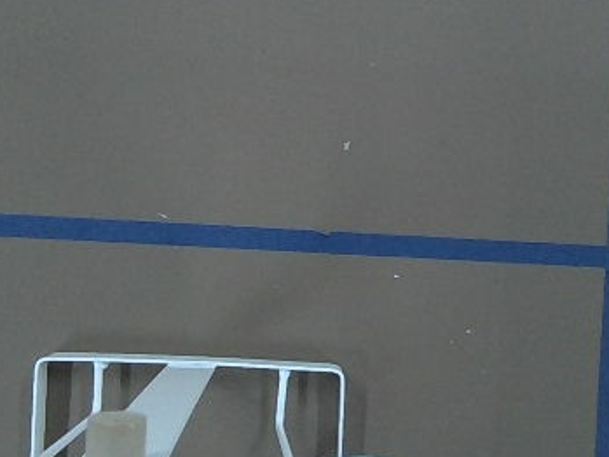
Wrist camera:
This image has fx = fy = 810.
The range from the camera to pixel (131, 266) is 14.2 inches.
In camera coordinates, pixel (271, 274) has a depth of 14.2 inches.
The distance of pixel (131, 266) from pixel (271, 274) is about 2.4 inches.
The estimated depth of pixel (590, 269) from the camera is 14.2 inches.
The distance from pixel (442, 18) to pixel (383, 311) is 5.2 inches.
